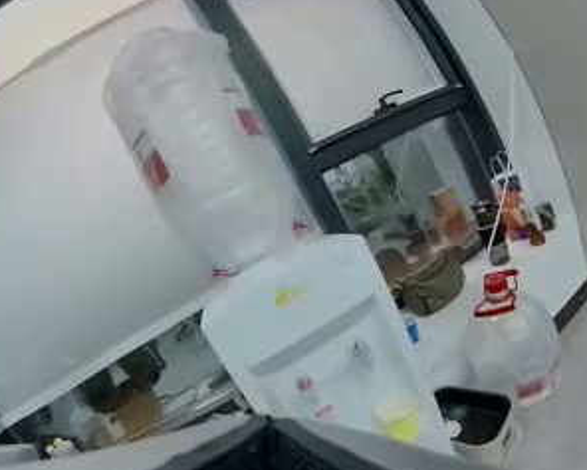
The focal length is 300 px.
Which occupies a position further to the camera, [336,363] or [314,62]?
[314,62]

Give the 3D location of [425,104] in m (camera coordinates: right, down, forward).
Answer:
(0.591, -0.591, 1.274)

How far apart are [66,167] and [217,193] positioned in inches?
35.40

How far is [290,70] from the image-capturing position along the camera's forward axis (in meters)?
1.166

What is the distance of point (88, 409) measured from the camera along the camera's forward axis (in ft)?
3.170

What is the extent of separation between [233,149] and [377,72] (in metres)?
1.082

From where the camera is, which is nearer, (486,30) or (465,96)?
(486,30)

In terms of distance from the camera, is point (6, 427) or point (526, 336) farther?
point (6, 427)

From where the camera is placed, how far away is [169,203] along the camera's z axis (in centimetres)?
51.3

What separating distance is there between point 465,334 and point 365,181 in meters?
0.740

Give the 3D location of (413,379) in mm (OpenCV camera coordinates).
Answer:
(233, 269, 514)

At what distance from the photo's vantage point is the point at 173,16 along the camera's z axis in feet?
3.614

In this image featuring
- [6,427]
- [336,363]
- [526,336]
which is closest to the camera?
[336,363]

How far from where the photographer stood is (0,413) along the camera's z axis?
2.687 feet

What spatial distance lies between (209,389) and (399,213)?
1133 mm

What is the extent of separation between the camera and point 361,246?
0.499m

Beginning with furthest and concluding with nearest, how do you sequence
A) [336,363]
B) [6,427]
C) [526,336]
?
[6,427] → [526,336] → [336,363]

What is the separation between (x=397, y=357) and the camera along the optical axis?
521 mm

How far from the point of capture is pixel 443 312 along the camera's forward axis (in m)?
1.011

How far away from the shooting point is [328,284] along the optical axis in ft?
1.565

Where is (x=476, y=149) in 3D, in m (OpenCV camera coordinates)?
(0.928, -0.446, 1.415)

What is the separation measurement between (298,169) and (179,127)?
0.652 m

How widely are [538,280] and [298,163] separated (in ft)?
3.209
